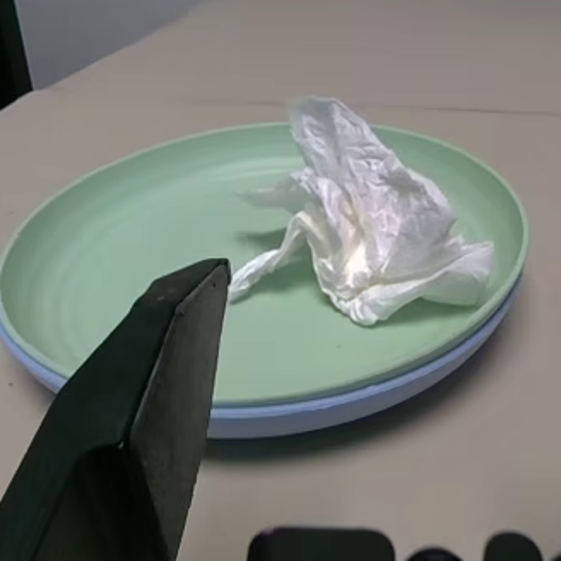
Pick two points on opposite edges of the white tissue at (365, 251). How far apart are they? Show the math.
Physical size ≈ 5.8 cm
Opposite edges: (353, 320), (385, 147)
Size in the image = √((385 - 353)² + (320 - 147)²) = 176 px
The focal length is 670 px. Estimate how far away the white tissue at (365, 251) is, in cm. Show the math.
Distance from the camera = focal length × physical size / size in the image = 670 × 5.8 / 176 = 22.1 cm
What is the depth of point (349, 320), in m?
0.22
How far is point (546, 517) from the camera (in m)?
0.17
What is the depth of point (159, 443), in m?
0.08
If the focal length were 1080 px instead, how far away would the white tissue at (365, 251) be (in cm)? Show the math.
Distance from the camera = focal length × physical size / size in the image = 1080 × 5.8 / 176 = 35.6 cm
